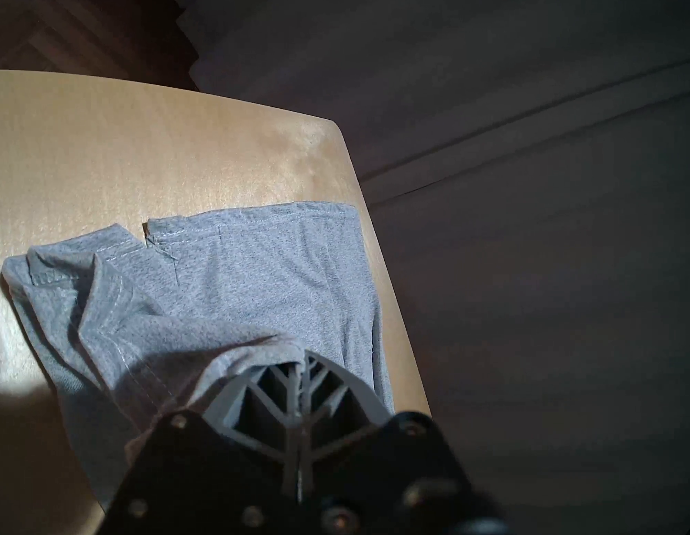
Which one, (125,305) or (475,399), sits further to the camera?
(475,399)

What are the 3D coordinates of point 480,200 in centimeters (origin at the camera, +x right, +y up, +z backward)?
(35.1, 17.2, -87.4)

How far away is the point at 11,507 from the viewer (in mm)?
95

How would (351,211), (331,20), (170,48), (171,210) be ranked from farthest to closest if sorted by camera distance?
(170,48) → (331,20) → (351,211) → (171,210)

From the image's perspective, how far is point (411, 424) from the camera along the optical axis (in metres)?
0.08

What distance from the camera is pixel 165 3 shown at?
3.775 feet

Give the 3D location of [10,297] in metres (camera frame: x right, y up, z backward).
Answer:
(-0.153, -0.014, -0.121)

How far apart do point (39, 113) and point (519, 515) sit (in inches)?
56.90

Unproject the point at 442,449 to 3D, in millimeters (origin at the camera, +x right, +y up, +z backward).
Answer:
(22, -40, -72)

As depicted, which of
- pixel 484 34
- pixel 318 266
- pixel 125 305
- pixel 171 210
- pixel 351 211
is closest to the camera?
pixel 125 305

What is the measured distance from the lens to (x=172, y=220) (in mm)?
195

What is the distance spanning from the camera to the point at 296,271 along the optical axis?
0.971ft

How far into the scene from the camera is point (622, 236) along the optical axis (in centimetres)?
74.5

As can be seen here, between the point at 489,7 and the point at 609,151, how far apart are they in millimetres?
444

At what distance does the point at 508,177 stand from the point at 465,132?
0.15 meters

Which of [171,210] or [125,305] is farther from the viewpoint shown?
[171,210]

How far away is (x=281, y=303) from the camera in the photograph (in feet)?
0.89

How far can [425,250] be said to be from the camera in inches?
38.30

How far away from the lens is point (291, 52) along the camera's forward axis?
3.262ft

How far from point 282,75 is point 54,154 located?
1.04 m

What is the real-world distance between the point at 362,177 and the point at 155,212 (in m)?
0.85

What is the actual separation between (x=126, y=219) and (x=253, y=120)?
0.556 feet

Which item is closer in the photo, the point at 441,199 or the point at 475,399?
the point at 441,199
